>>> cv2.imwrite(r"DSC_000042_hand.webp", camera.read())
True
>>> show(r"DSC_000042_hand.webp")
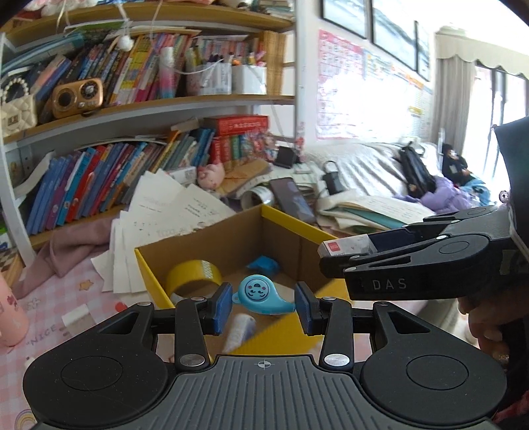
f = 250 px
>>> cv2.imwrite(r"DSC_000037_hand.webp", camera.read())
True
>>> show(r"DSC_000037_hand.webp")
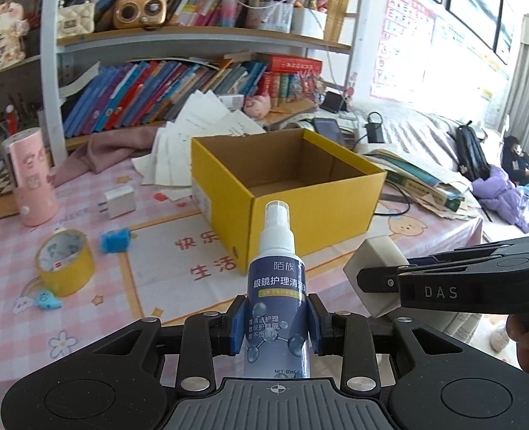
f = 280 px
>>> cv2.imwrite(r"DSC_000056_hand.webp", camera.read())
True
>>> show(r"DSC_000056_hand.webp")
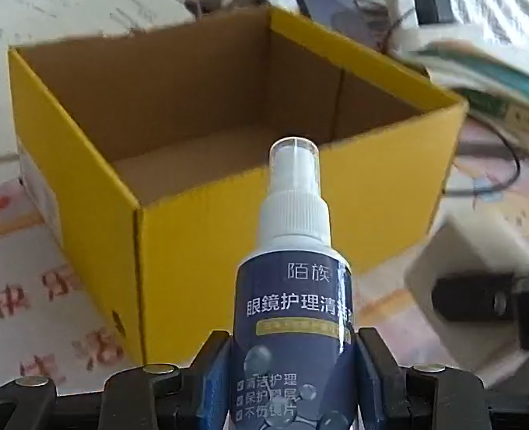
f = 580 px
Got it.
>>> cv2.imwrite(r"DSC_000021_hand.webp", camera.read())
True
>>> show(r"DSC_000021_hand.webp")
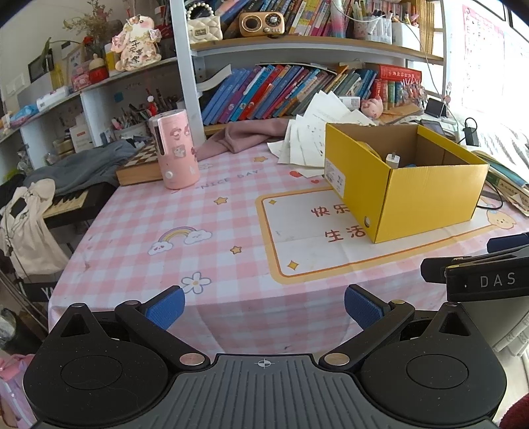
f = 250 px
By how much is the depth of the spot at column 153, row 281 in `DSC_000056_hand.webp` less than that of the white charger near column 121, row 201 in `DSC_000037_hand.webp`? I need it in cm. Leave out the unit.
16.8
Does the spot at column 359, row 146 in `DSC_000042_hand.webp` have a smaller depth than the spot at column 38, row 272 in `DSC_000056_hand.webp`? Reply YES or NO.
NO
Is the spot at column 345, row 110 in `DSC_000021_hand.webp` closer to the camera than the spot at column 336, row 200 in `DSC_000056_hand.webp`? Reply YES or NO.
NO
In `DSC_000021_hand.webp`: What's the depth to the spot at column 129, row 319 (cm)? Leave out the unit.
7.8
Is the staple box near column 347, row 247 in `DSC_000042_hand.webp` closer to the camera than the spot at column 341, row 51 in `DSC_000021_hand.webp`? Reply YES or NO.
YES
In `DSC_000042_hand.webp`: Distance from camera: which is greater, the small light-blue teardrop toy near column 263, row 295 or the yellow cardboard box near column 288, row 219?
yellow cardboard box
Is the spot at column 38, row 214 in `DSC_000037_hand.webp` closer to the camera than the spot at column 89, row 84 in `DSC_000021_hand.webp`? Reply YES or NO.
YES
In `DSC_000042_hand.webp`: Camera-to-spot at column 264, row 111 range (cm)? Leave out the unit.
102.8
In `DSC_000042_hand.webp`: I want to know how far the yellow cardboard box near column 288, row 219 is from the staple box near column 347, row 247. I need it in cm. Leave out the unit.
19.2
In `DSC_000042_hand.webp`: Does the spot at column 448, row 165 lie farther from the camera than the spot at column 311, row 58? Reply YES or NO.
YES
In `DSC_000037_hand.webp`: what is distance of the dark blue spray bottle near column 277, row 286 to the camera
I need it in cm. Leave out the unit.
13.0
